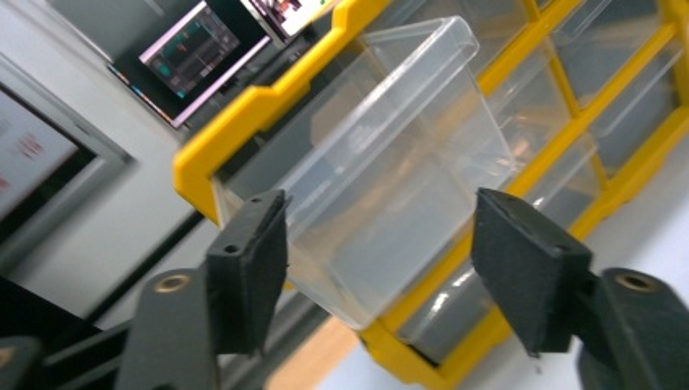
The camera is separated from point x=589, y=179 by thirty-three centimetres.
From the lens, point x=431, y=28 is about fourteen centimetres away.
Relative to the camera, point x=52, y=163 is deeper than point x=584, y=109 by seventy-six centimetres.
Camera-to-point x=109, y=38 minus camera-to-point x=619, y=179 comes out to one hundred twenty-one centimetres.
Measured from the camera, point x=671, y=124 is thirty-five centimetres away.
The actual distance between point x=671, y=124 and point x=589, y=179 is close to eleven centimetres.
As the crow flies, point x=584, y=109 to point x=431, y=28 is twenty-three centimetres.
